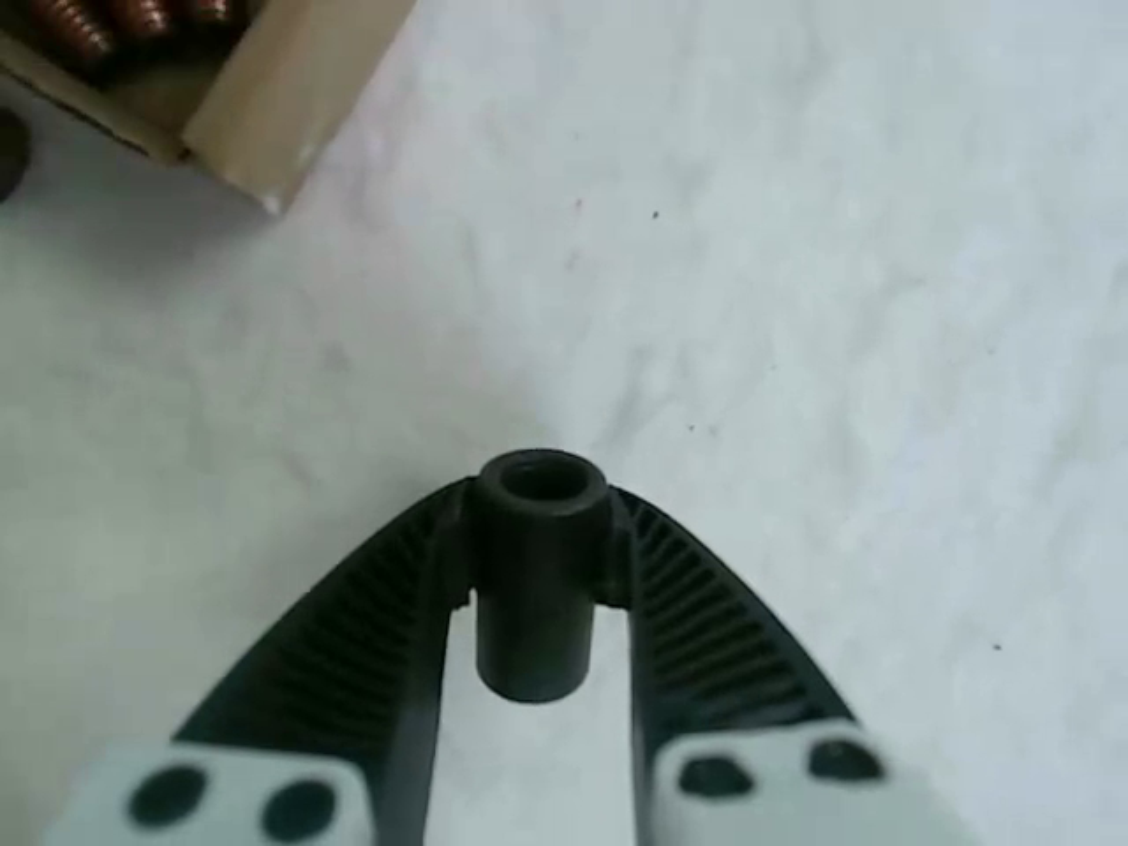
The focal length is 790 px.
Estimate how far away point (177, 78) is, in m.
0.143
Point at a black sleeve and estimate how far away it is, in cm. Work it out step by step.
Location: (534, 582)
Endpoints: (547, 450), (547, 702)
Size in pixels = 702 − 450 = 252 px
True size ≈ 4.2 cm
Distance = focal length × true size / size in pixels = 790 × 4.2 / 252 = 13.2 cm
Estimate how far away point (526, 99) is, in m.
0.150
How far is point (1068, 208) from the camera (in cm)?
16.9
